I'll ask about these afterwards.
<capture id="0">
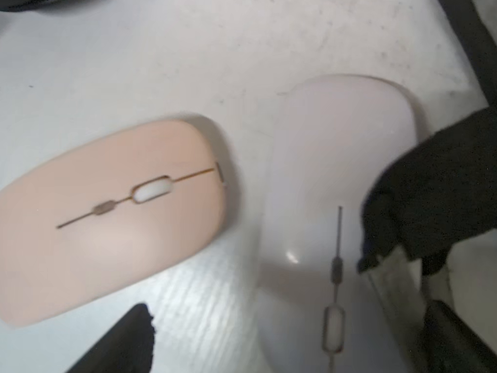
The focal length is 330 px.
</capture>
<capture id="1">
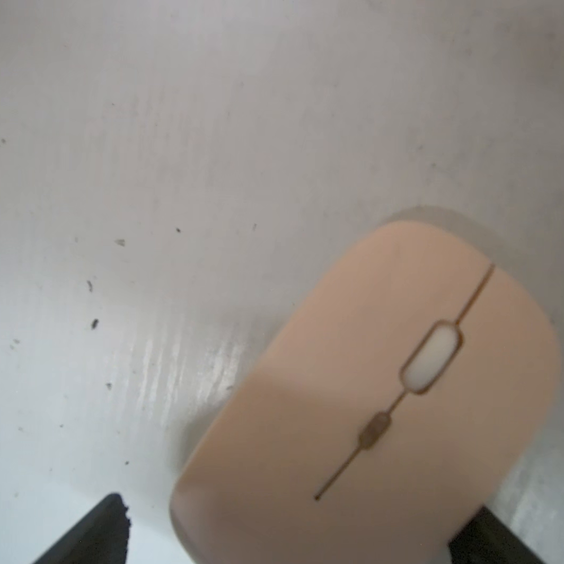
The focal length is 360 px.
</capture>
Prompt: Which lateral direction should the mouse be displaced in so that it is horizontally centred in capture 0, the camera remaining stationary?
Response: Right

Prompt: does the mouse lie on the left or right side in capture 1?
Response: Right

